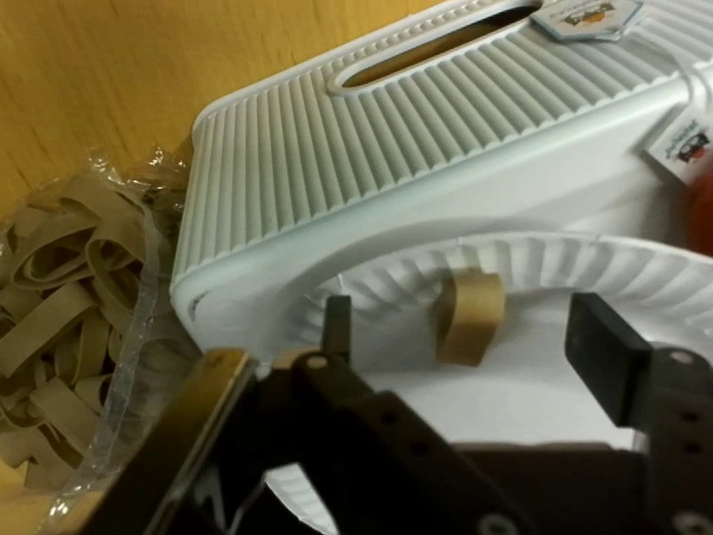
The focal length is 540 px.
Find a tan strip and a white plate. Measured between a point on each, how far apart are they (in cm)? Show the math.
Tan strip: pixel (470, 303), depth ≈ 17.2 cm
White plate: pixel (698, 305), depth ≈ 16.1 cm
Difference in the image plane ≈ 6.5 cm
Depth difference = 17.2 − 16.1 = 1.1 cm
Straight-line distance = √(difference in the image plane² + depth difference²) = √(6.5² + 1.1²) = 6.6 cm
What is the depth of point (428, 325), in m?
0.196
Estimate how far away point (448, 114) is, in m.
0.205
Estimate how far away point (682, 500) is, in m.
0.074
